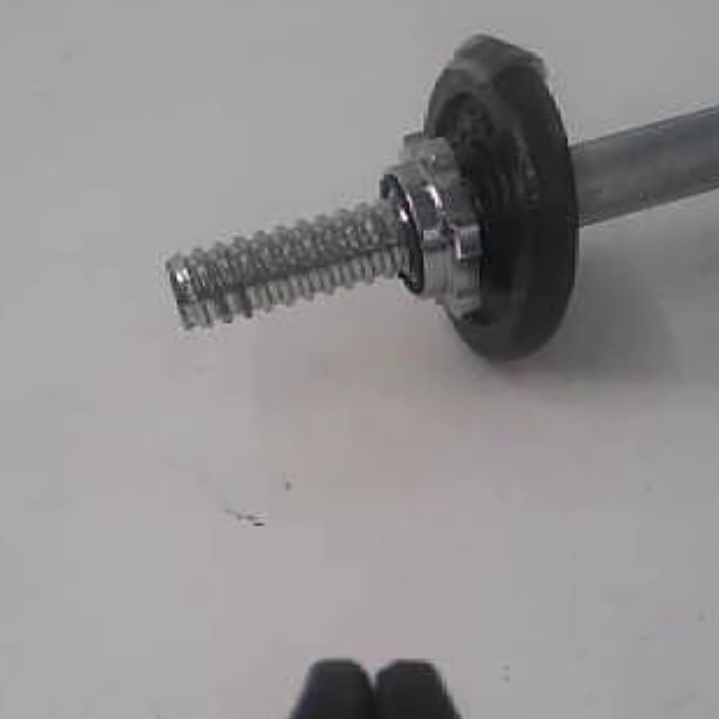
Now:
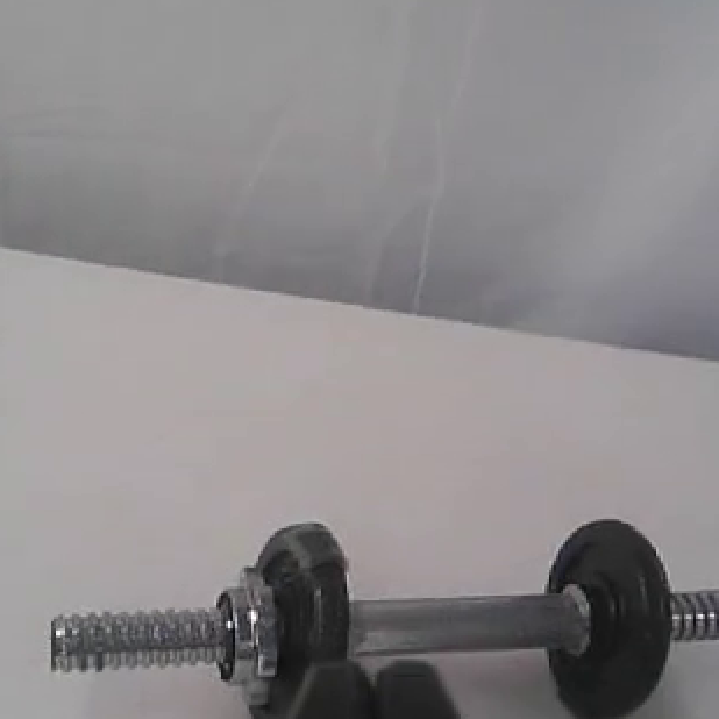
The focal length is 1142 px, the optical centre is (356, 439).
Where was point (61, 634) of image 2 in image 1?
[184, 277]
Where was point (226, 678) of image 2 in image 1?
[417, 290]
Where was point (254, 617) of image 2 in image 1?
[436, 195]
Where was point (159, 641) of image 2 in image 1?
[314, 258]
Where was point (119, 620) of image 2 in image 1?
[255, 243]
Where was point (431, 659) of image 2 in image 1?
[690, 240]
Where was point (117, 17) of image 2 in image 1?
out of view
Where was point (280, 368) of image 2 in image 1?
[401, 6]
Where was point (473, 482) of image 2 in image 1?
[684, 50]
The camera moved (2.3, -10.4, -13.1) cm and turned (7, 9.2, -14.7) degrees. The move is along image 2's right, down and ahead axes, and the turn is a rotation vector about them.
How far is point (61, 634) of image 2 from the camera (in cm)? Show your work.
Match in image 1: (184, 277)
Lens distortion: small
With the camera's turn undone = (184, 277) rotated by (-7, -9.2, 14.7) degrees = (26, 350)
Shift in y = 350 - 634 = -284 px
Pixels from centre = 350 - 439 = -89 px
Depth = (focal length × move down - pixels from centre × move ahead) / shift = (1142 × (-10.4) - (-89) × (-13.1)) / (-284) = (-11876.8 - 1165.9) / (-284) = -13042.7 / (-284) = 45.9 cm
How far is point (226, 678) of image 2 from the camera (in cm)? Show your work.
Match in image 1: (417, 290)
Lens distortion: small
With the camera's turn undone = (417, 290) rotated by (-7, -9.2, 14.7) degrees = (253, 426)
Shift in y = 426 - 678 = -252 px
Pixels from centre = 426 - 439 = -13 px
Depth = (focal length × move down - pixels from centre × move ahead) / shift = (1142 × (-10.4) - (-13) × (-13.1)) / (-252) = (-11876.8 - 170.3) / (-252) = -12047.1 / (-252) = 47.8 cm
